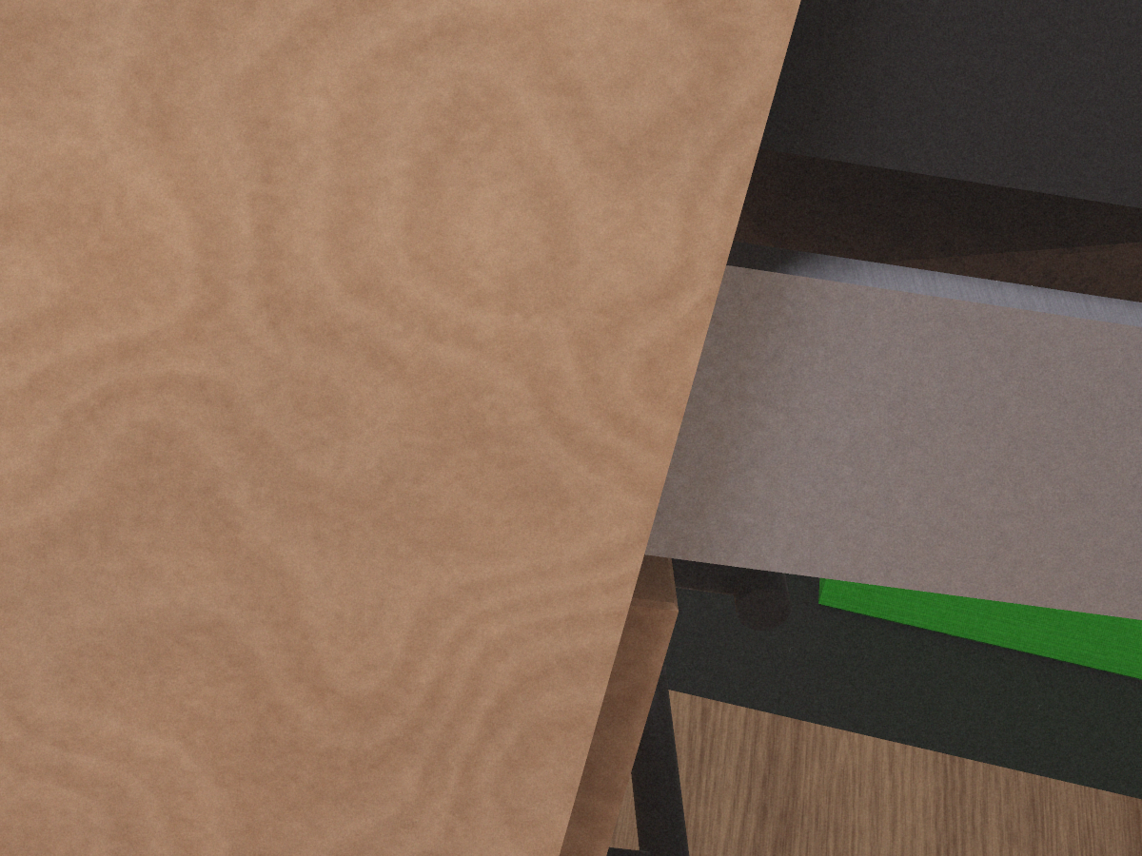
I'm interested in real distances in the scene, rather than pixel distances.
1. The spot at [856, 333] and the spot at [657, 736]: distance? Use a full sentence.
From the spot at [856, 333] to the spot at [657, 736] it is 7.9 inches.
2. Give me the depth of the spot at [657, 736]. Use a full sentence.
Along the camera's viewing axis, the spot at [657, 736] is 25.9 inches out.
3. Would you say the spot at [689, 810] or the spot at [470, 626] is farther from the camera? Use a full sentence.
Between the spot at [470, 626] and the spot at [689, 810], the one that lies farther from the camera is the spot at [689, 810].
